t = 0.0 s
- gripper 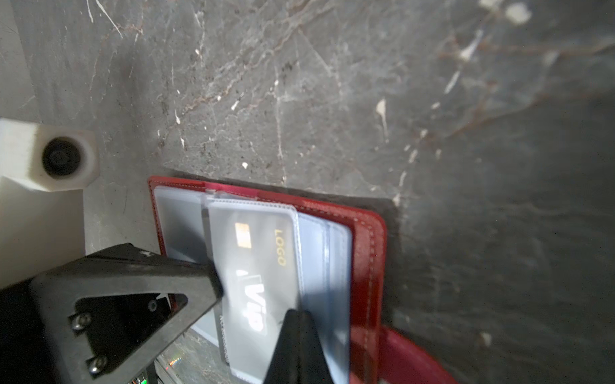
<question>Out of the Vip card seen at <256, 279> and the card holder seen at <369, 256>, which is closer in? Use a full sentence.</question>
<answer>Of the Vip card seen at <256, 279> and the card holder seen at <369, 256>, the camera is closer to the card holder.</answer>
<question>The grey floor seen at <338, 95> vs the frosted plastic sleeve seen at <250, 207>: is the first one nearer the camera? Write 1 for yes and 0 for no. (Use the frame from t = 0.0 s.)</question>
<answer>1</answer>
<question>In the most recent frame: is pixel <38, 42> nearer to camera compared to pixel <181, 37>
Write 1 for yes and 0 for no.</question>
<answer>0</answer>
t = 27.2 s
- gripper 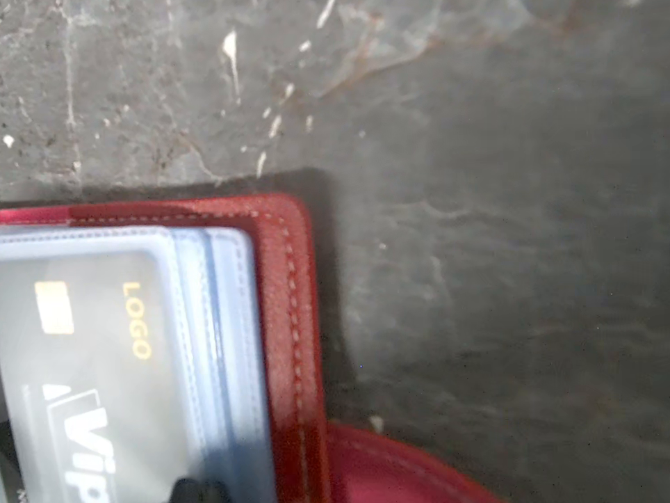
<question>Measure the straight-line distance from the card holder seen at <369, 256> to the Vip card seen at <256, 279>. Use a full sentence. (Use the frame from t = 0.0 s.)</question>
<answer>The distance separating the card holder seen at <369, 256> and the Vip card seen at <256, 279> is roughly 56 millimetres.</answer>
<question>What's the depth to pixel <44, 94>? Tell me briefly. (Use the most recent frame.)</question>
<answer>Pixel <44, 94> lies at roughly 96 millimetres from the camera.</answer>
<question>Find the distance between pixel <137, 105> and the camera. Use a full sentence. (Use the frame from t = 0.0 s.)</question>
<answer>Seen from the camera, pixel <137, 105> lies at a depth of 157 millimetres.</answer>
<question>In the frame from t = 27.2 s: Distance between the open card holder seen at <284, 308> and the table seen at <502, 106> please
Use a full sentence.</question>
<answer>Taking depth into account, the open card holder seen at <284, 308> and the table seen at <502, 106> are 44 millimetres apart.</answer>
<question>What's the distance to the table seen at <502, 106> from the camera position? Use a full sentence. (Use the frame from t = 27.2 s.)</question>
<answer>From the look of it, the table seen at <502, 106> is 76 millimetres from the camera.</answer>
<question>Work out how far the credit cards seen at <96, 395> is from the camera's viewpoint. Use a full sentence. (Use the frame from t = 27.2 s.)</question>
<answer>The estimated depth of the credit cards seen at <96, 395> from the camera is 93 millimetres.</answer>
